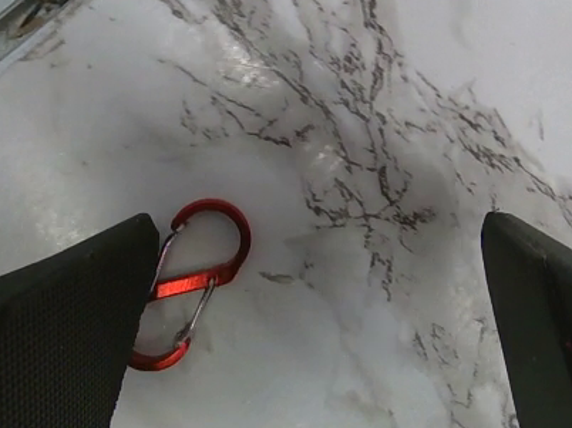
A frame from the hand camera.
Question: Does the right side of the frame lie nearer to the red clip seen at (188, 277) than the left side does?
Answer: no

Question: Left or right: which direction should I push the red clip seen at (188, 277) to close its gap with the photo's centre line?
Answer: right

